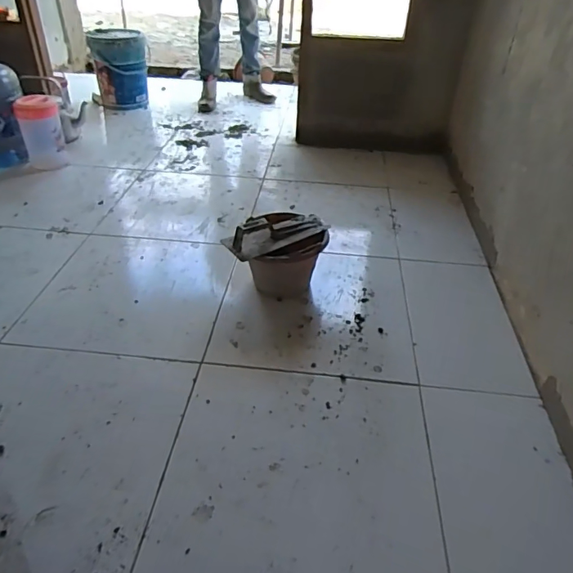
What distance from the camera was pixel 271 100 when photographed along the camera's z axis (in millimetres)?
2639

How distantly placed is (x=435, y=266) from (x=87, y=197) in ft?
4.081

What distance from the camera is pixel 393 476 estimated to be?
90.4 centimetres

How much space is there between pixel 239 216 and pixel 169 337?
59.8 centimetres

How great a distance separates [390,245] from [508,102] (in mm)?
540

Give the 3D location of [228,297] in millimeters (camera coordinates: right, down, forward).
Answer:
(-157, 29, 1277)

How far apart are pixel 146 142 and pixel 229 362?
4.657 ft

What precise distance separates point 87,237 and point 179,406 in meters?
0.758

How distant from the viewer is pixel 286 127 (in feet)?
7.762

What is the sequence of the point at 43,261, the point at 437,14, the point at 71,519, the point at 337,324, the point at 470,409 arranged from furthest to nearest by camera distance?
the point at 437,14
the point at 43,261
the point at 337,324
the point at 470,409
the point at 71,519

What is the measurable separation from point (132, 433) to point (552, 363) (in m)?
0.875

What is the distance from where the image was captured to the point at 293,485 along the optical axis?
34.93 inches

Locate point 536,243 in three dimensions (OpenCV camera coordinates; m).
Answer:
(0.591, -0.104, 1.125)

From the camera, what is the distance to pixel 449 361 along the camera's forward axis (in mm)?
1134

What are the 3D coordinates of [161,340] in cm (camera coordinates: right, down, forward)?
(-30.4, 12.9, 115.9)

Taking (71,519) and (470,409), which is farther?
(470,409)

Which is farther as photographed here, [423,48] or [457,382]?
[423,48]

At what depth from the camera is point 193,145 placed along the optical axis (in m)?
2.116

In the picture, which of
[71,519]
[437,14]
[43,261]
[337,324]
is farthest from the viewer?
[437,14]

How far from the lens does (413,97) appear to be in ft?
6.608

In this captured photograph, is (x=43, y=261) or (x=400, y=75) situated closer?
(x=43, y=261)

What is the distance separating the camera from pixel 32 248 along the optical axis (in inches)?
56.30

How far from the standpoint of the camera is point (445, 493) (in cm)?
89.7
